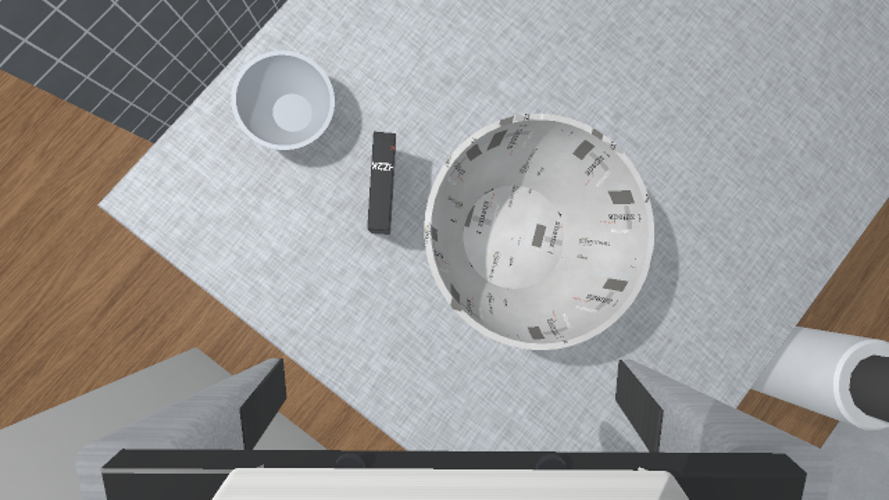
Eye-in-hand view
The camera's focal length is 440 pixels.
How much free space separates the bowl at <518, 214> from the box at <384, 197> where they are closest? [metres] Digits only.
0.032
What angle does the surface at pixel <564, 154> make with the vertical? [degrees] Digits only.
23
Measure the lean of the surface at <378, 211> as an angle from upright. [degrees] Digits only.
90
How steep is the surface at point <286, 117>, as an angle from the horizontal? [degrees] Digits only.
0
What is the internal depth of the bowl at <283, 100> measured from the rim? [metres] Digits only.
0.031
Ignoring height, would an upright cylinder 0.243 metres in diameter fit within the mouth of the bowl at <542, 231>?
No
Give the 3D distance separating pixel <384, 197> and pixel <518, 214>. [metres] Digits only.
0.134
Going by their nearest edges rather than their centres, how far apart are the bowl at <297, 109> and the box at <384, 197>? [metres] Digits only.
0.039
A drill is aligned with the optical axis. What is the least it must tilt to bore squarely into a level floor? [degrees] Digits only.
6
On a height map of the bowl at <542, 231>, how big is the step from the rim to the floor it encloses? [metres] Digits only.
0.081
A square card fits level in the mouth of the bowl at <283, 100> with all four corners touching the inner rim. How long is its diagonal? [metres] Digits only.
0.076
